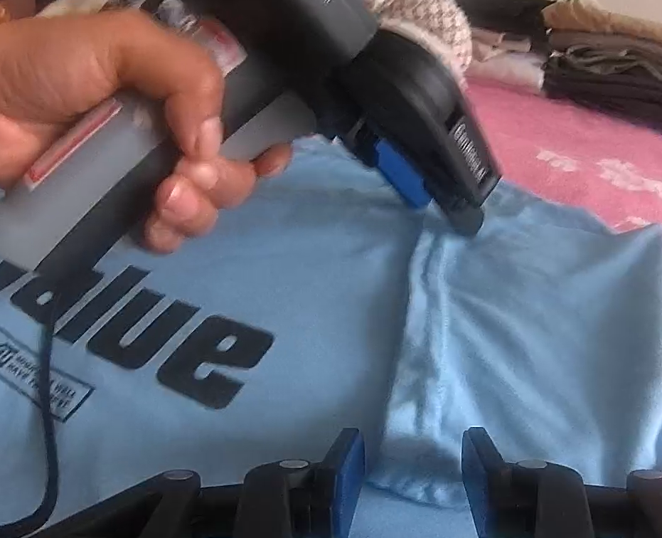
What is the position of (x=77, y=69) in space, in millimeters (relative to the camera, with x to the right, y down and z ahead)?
(-75, -58, 135)

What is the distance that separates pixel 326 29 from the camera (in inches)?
5.59

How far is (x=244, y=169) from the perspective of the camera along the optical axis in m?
0.181

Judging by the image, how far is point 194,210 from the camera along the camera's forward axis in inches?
6.54

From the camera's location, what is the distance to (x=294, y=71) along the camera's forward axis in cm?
16.9

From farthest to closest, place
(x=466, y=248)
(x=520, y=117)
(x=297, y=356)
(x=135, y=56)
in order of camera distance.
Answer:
1. (x=520, y=117)
2. (x=466, y=248)
3. (x=297, y=356)
4. (x=135, y=56)

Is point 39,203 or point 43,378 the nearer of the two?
point 39,203

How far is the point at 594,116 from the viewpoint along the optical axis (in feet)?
1.722

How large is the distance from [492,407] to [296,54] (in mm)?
137

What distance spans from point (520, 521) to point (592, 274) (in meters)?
0.188

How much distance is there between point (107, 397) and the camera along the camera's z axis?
181 millimetres

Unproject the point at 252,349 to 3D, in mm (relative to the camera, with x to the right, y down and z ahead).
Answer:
(-31, 31, 206)

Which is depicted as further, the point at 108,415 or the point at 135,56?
the point at 108,415

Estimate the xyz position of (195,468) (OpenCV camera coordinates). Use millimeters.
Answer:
(-45, 62, 158)

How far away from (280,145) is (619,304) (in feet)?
0.542

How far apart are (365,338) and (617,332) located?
0.109 meters

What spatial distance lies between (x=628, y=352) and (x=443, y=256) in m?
0.100

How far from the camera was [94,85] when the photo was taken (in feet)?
0.461

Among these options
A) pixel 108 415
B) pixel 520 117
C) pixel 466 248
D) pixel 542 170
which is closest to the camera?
pixel 108 415

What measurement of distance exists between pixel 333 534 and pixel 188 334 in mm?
139

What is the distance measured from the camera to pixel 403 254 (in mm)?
261

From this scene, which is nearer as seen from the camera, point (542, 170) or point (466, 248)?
point (466, 248)

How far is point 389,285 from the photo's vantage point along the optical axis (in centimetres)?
24.0
